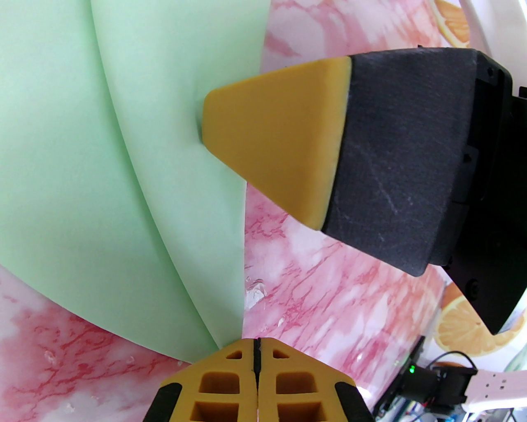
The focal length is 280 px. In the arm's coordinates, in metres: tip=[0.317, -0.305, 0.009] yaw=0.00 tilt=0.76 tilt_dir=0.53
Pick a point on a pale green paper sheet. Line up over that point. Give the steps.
Pale green paper sheet: at (79, 232)
Where the gripper would land: (237, 338)
Offset right in the image ~ -0.048 m
Offset up in the image ~ 0.044 m
Image right, in the arm's axes = (cos(yaw), sin(yaw)) = (cos(0.00), sin(0.00)) = (1.000, 0.000)
Image up, in the arm's axes = (-sin(yaw), cos(yaw)) = (0.000, 1.000)
Move = offset right * image right + offset up * image up = -0.048 * (1.000, 0.000) + 0.044 * (0.000, 1.000) = (-0.048, 0.044) m
Target = tip + move = (0.317, -0.305) + (-0.048, 0.044) = (0.269, -0.261) m
Distance to move = sqrt((-0.048)**2 + 0.044**2) = 0.065 m
Lined up to begin with (within 0.02 m)? 0.065 >= 0.02, so no
